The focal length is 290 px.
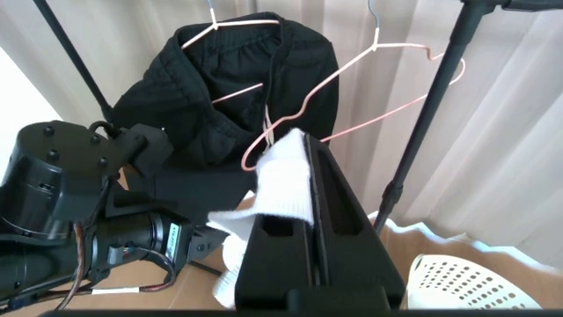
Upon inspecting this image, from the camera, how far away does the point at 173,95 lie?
46.3cm

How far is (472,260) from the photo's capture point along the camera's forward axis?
122.3 cm

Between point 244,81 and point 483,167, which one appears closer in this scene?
point 244,81

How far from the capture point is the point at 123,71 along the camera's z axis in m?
1.13

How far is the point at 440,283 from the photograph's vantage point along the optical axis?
3.458 ft

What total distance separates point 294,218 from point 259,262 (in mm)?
20

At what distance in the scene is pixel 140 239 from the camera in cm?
27.2

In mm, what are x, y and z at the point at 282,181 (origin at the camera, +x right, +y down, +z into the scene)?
(2, 8, 102)

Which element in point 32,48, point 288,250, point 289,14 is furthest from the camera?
point 32,48

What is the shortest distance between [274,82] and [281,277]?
0.51 meters

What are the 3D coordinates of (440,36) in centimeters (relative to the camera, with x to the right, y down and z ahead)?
(40.1, -30.3, 69.9)

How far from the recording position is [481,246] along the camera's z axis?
4.127 ft

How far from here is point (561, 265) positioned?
1154mm

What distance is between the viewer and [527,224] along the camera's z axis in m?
1.06

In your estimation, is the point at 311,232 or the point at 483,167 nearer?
the point at 311,232

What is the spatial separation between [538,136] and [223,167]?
864 millimetres

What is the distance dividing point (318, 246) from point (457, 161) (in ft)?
3.45

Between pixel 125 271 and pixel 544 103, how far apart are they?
1.60 metres

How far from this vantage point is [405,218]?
49.64 inches

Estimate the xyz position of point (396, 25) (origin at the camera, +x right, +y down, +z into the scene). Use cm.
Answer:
(29.5, -33.2, 70.7)

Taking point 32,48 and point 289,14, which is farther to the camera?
point 32,48

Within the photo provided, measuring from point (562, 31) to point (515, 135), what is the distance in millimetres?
302

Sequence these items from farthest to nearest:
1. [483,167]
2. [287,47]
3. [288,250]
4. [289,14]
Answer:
[483,167] > [289,14] > [287,47] > [288,250]
